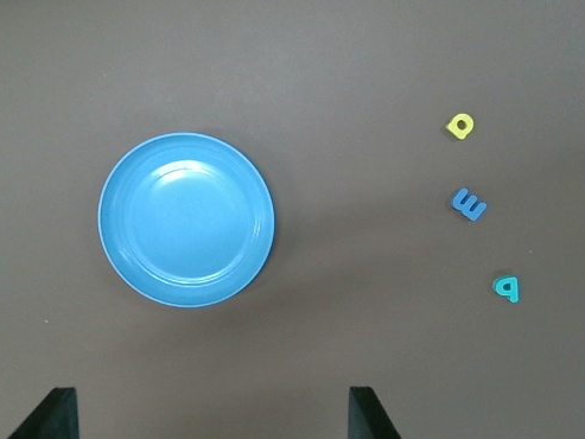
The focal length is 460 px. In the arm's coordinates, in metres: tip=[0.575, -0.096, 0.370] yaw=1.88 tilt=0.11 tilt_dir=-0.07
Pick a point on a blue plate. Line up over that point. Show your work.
Blue plate: at (185, 215)
Spot straight below the gripper: (247, 217)
Gap right in the image ≈ -0.072 m
Gap up in the image ≈ 0.003 m
Image right, in the arm's axes = (cos(yaw), sin(yaw)) = (cos(1.88), sin(1.88)) = (-0.304, 0.953)
Image up, in the arm's axes = (-sin(yaw), cos(yaw)) = (-0.953, -0.304)
Move = gap right × image right + gap up × image up = -0.072 × (-0.304, 0.953) + 0.003 × (-0.953, -0.304) = (0.019, -0.070) m
Target = tip + move = (0.575, -0.096) + (0.019, -0.070) = (0.594, -0.166) m
Length of the move = √(0.019² + (-0.070)²) = 0.073 m
Lined up before moving (within 0.02 m)? 0.073 ≥ 0.02, so no
